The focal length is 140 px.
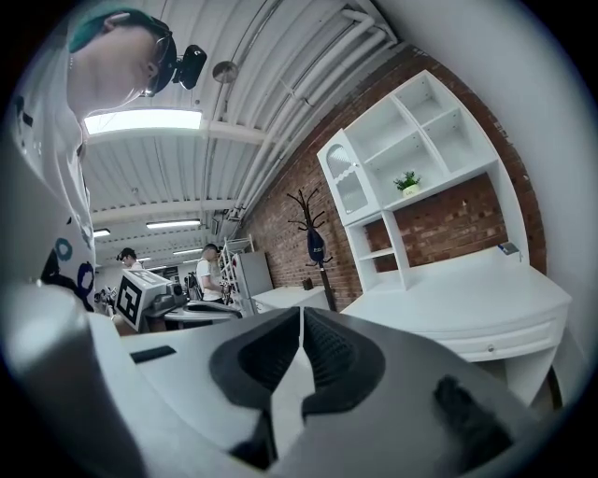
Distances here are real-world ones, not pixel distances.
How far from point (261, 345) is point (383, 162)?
3.662ft

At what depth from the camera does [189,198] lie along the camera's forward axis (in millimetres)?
2574

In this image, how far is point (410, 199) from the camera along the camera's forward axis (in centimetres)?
66.6

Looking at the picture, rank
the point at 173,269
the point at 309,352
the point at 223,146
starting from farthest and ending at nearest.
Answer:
the point at 173,269 > the point at 223,146 > the point at 309,352

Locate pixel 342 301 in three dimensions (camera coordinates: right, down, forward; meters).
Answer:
(0.458, 0.701, 1.461)

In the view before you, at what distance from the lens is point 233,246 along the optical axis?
11.038 feet

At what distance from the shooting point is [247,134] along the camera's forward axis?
1.511 metres

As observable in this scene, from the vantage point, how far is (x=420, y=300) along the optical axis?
542mm

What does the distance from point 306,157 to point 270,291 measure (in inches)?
82.95

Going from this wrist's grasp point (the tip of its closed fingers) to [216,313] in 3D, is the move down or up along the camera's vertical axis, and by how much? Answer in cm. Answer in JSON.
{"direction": "down", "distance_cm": 5.2}

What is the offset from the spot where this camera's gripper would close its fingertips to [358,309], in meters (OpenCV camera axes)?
(0.333, 0.355, 0.619)

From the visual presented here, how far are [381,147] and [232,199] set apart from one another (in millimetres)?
3298

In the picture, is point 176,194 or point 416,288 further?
point 176,194

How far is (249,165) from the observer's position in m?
2.293

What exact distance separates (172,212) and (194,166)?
1408 mm

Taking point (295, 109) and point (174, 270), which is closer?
point (295, 109)

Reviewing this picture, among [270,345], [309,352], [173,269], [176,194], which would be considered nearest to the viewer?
[270,345]

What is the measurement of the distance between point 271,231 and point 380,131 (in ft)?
7.202

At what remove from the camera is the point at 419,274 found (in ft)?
2.567

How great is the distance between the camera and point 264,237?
9.284ft

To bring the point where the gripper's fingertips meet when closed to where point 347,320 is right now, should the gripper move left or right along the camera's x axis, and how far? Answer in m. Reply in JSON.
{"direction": "right", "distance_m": 0.037}

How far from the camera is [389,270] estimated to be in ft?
3.388

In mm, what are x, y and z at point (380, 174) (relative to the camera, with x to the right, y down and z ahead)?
(597, -481, 928)

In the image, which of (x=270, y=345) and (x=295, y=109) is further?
(x=295, y=109)

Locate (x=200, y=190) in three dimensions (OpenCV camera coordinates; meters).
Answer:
(-2.085, -0.977, 2.490)

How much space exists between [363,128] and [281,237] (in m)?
1.850

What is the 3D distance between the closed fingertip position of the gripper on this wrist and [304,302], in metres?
1.365
